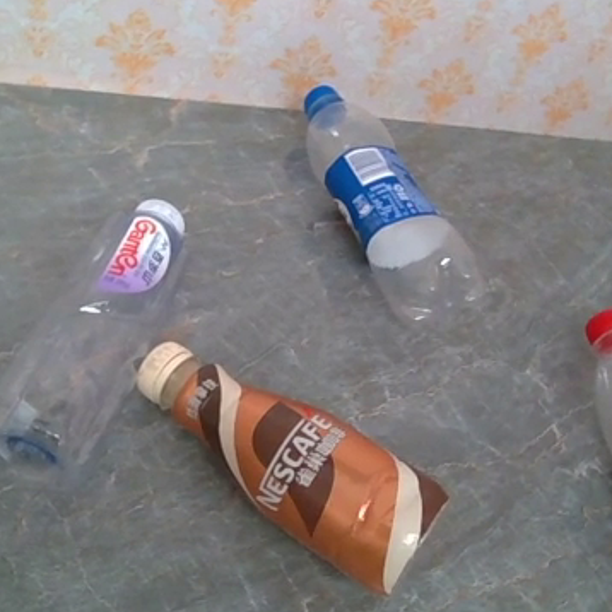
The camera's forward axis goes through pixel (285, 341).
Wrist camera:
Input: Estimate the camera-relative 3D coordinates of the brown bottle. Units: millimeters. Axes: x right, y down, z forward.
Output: [15, 60, 296]
